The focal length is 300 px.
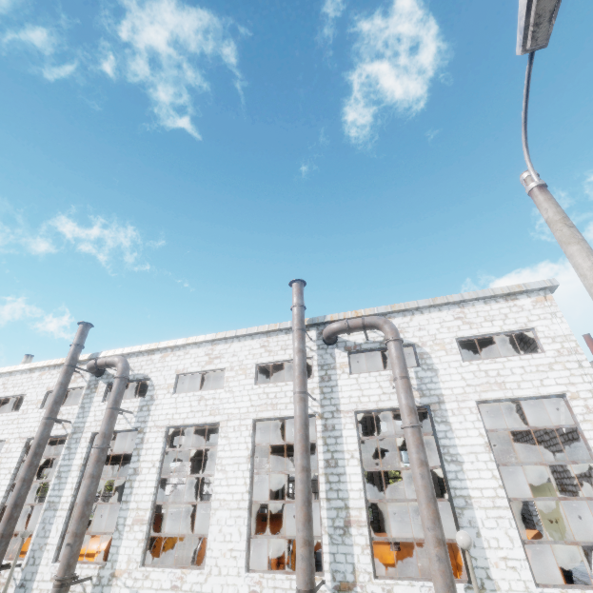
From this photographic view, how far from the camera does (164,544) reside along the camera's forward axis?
16.9 m

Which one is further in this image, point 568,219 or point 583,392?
point 583,392

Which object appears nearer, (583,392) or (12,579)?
(583,392)

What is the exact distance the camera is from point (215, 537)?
11665 millimetres

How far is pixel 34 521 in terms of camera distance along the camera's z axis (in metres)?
29.0

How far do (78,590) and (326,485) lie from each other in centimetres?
1088

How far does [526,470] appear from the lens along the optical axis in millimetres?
17592

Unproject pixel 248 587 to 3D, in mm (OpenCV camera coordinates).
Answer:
(-1649, 10105, 10599)

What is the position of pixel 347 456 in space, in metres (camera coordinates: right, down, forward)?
(1.97, 6.15, 11.71)

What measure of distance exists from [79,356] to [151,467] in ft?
27.3

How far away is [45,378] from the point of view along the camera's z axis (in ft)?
61.4

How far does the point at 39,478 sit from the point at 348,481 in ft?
144

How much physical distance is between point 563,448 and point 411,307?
28.6 ft

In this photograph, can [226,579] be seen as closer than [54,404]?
Yes

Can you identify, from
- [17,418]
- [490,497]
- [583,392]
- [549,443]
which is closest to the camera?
[490,497]

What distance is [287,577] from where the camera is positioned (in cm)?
1042

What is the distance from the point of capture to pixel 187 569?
11.5m

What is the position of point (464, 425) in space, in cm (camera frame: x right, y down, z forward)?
(607, 471, 1110)

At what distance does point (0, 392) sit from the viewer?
63.2 feet

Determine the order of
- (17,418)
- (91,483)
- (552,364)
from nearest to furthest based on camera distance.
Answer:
(552,364) → (91,483) → (17,418)

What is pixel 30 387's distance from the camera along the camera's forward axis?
18.7 m

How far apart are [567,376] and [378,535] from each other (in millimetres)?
9742

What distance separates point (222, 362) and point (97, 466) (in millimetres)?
6792
